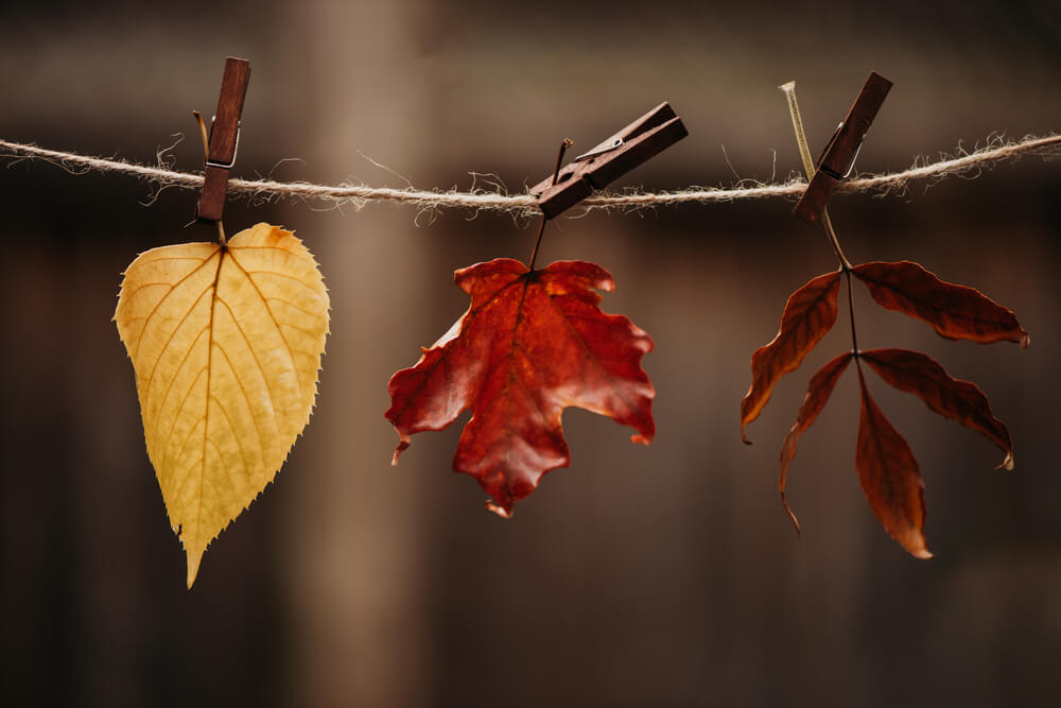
- does the camera sit more than 10 inches from the clothespin at [223, 139]
- no
- the depth at the yellow leaf at [223, 367], in inches? Tell me briefly.
- 6.7 inches.
- The yellow leaf at [223, 367] is how far from the leaf stem at [824, 212], in inches? Tell me briefly.
- About 6.0 inches apart.
- i need the depth for the leaf stem at [824, 212]
I need it in inches. Tell me briefly.
- 6.1 inches from the camera.
- how far away is the point at [516, 355] from the camera in this shot
I need it in inches. Tell me briefly.
- Looks like 6.6 inches.
